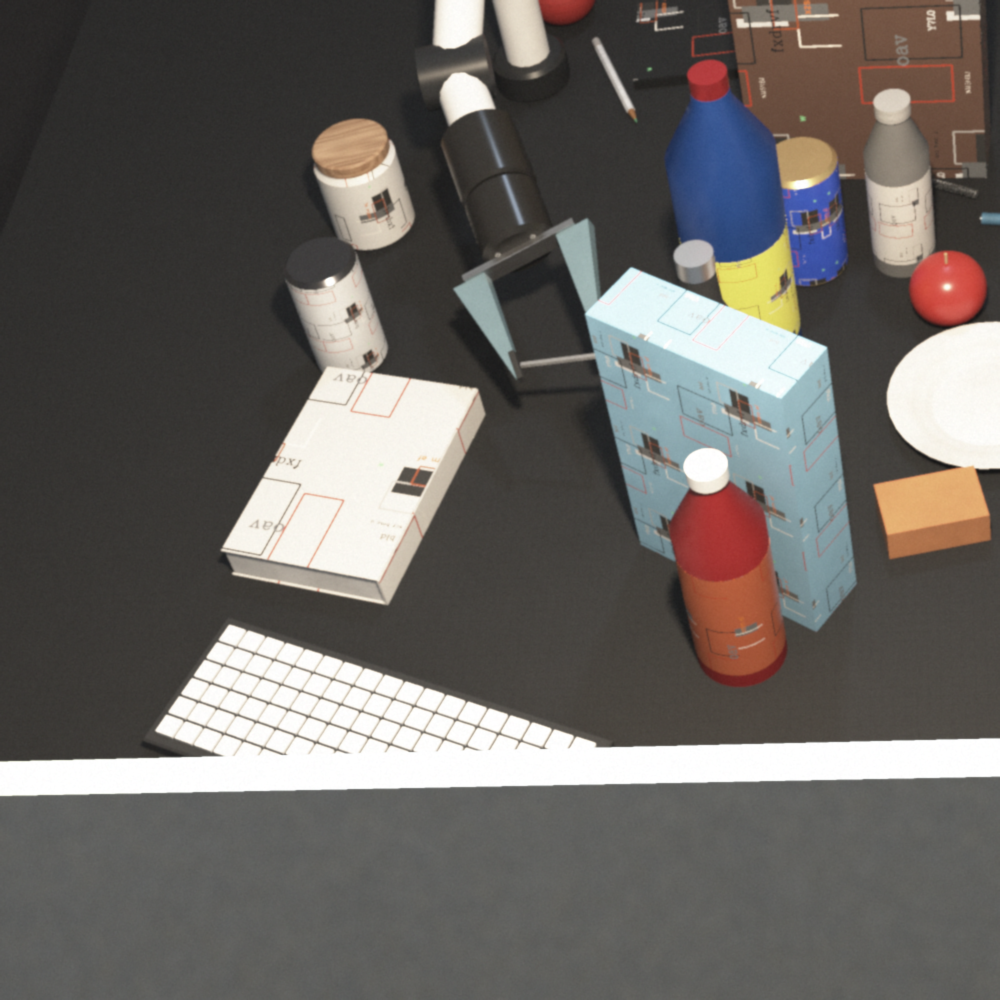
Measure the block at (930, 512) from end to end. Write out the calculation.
Physical size ≈ 8.2 cm
Opposite edges: (880, 522), (985, 502)
Apparent size = √((985 − 880)² + (522 − 502)²) = 107 px
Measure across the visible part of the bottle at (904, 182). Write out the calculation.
Physical size ≈ 5.3 cm
Opposite edges: (866, 185), (930, 180)
Apparent size = √((930 − 866)² + (185 − 180)²) = 64 px
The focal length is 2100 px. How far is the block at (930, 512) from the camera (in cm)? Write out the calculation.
Depth = focal length × physical size / apparent size = 2100 × 8.2 / 107 = 160.9 cm
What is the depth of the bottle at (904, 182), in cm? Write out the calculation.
Depth = focal length × physical size / apparent size = 2100 × 5.3 / 64 = 173.9 cm
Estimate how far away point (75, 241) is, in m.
2.12
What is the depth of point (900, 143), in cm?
174.9
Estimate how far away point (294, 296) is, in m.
1.84
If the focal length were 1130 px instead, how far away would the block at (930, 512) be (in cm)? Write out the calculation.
Depth = focal length × physical size / apparent size = 1130 × 8.2 / 107 = 86.6 cm
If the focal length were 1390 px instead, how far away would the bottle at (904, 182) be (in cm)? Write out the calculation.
Depth = focal length × physical size / apparent size = 1390 × 5.3 / 64 = 115.1 cm
